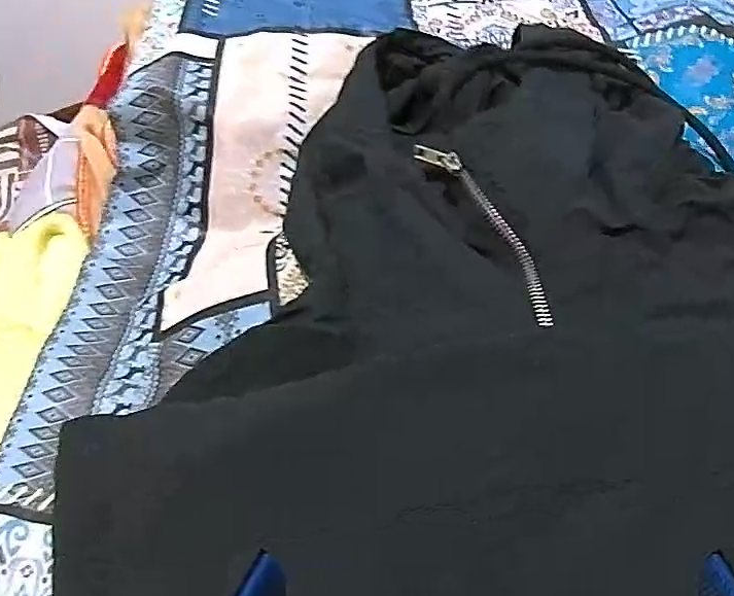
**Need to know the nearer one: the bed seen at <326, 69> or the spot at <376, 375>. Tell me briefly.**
The spot at <376, 375> is in front.

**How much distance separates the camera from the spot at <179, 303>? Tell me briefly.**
403mm from the camera.

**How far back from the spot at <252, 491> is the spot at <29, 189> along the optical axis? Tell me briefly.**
It's 258mm farther away.

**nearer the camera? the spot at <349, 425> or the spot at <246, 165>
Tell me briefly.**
The spot at <349, 425> is closest.

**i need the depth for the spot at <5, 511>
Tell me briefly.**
I'd say 295mm.

